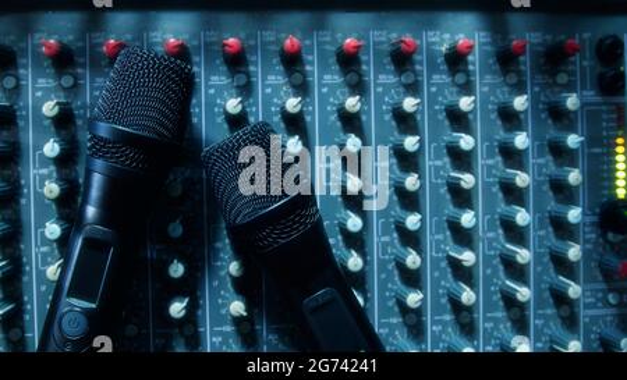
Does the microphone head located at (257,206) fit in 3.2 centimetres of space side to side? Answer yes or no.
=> No.
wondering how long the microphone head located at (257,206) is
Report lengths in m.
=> Maybe 0.061 metres.
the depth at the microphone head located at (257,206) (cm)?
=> Somewhere near 44.5 centimetres.
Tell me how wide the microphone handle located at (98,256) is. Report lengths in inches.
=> That'd be about 1.3 inches.
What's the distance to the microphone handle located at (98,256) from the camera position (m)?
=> 0.450 metres, roughly.
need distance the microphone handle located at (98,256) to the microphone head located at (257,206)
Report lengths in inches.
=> Straight line: 3.4 inches.
